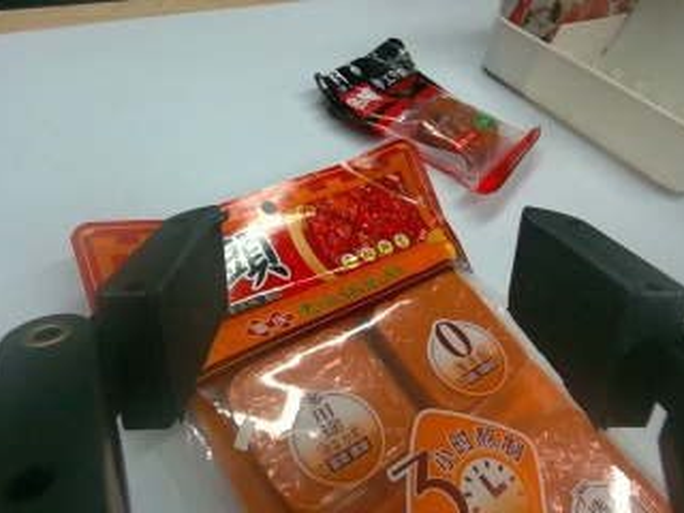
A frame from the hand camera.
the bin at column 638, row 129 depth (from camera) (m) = 0.349
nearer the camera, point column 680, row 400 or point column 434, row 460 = point column 680, row 400
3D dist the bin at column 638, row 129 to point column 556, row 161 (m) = 0.062
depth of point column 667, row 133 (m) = 0.334
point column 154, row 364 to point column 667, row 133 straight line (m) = 0.387
